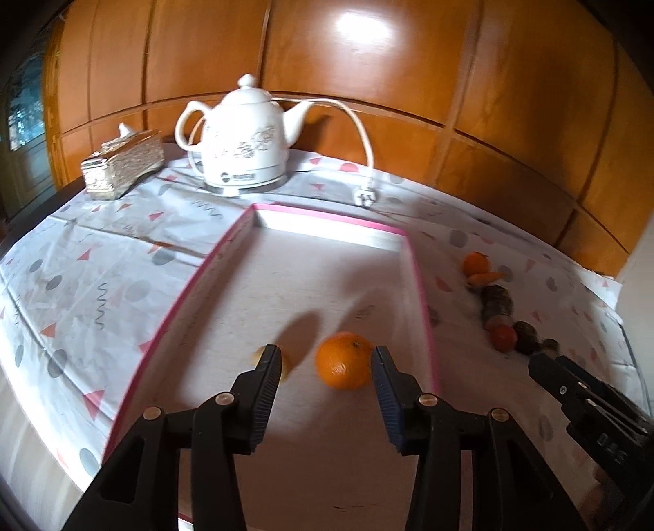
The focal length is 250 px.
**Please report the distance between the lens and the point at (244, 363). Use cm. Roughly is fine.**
16

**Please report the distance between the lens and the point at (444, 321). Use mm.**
225

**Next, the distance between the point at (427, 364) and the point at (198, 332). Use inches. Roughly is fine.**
7

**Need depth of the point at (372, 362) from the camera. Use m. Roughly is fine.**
0.11

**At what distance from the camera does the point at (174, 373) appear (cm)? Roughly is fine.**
15

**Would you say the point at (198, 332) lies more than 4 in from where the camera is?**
Yep.

